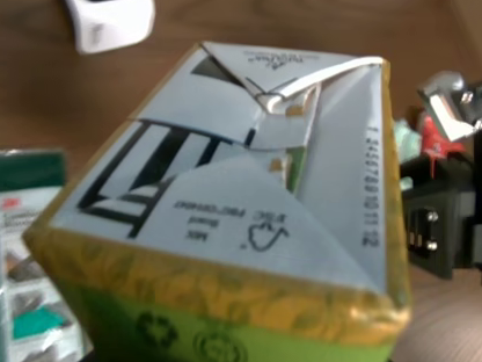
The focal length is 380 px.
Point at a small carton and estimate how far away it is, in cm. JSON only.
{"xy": [218, 245], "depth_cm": 5.2}
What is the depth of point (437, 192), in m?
0.237
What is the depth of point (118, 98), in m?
0.443
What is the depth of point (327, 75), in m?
0.089
